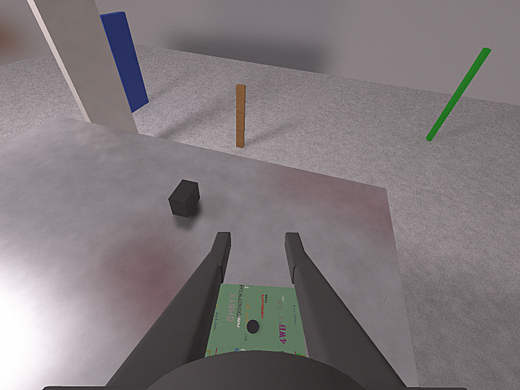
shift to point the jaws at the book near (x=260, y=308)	right by 0.3 cm, then down by 21.4 cm
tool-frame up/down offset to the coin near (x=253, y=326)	down by 22.3 cm
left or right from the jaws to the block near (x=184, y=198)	left
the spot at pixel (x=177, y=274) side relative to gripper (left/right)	left
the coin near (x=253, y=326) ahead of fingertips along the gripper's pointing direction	13.6 cm
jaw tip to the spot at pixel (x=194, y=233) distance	36.7 cm
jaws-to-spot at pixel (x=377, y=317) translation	right by 19.9 cm, then down by 24.5 cm, then forward by 17.3 cm
